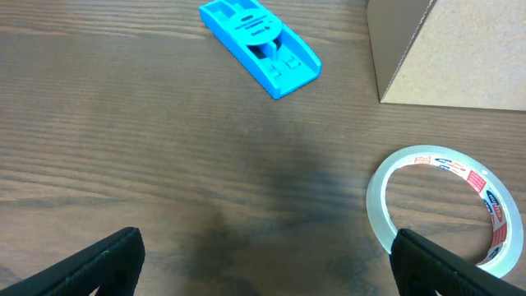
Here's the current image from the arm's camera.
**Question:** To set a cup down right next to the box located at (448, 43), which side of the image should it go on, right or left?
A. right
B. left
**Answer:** A.

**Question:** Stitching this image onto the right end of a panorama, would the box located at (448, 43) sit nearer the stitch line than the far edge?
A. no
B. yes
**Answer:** A.

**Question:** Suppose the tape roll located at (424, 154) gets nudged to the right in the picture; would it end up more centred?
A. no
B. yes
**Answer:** A.

